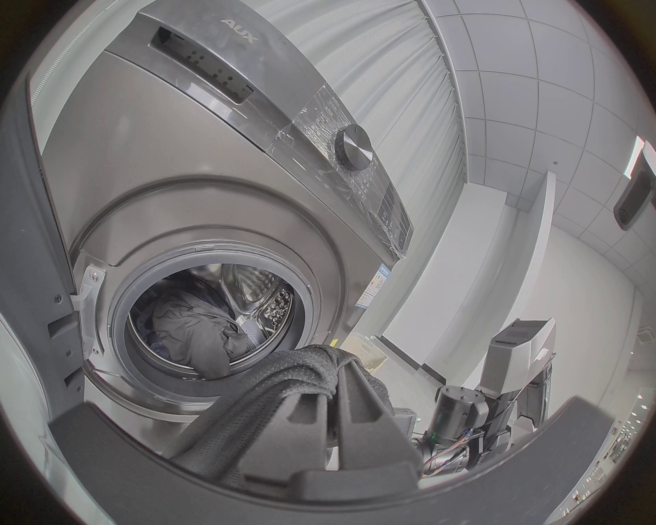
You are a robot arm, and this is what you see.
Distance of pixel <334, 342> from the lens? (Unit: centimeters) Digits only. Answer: 39.9
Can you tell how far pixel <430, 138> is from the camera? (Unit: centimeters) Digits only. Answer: 117.5
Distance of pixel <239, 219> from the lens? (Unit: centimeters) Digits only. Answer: 17.9
